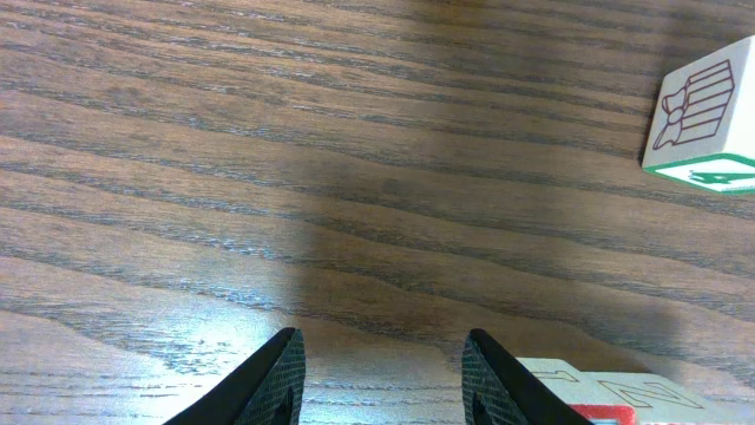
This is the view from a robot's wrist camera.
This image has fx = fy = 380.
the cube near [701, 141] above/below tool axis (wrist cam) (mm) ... up 45
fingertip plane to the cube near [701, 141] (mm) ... 27
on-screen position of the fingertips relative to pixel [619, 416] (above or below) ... above
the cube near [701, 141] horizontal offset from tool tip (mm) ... right 85
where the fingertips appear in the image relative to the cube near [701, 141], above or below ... below
